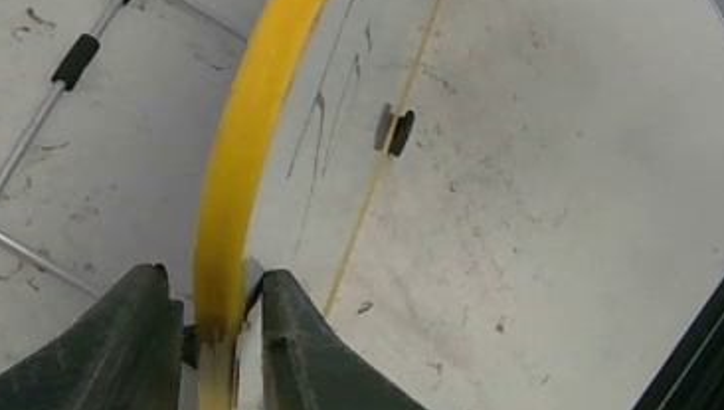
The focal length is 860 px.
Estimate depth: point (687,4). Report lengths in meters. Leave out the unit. 0.748
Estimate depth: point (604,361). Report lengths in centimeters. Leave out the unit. 54.3
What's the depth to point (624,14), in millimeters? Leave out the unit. 675
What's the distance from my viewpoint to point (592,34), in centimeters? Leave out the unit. 64.0
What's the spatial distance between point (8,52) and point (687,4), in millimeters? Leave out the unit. 587
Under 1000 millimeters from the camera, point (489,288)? yep
